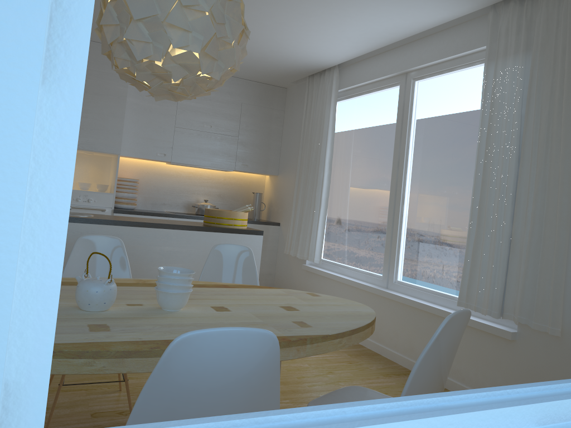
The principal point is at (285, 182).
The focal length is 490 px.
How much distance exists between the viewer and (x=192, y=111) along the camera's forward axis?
5.91 m

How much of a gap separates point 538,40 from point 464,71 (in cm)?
76

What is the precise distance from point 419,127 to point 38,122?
4.12m

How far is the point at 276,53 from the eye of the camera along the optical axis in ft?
16.4

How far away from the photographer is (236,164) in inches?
242

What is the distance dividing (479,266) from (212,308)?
1971 millimetres

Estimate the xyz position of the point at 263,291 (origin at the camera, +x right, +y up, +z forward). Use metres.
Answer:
(-0.12, -0.57, 2.58)

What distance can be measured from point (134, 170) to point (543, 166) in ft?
14.9

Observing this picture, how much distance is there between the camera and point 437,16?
3.70 m

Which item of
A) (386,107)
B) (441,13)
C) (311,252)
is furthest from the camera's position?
(311,252)

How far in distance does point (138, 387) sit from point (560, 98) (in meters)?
3.06

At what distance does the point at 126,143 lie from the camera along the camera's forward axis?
557cm

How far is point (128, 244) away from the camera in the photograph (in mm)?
3656

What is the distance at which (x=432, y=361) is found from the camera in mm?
1558

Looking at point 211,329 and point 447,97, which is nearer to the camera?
point 211,329

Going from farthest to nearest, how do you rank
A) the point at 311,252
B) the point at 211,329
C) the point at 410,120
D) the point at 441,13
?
the point at 311,252 → the point at 410,120 → the point at 441,13 → the point at 211,329

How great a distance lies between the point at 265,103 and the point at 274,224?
1551 millimetres

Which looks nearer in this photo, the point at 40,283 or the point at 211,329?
the point at 40,283

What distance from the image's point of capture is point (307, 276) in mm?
5453

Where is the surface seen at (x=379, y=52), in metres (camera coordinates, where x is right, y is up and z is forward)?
(0.89, 1.24, 4.68)

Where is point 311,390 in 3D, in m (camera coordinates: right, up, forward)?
(0.17, -1.35, 3.22)

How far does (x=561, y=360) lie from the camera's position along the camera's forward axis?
2.80 metres

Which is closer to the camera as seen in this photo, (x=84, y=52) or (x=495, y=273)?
(x=84, y=52)
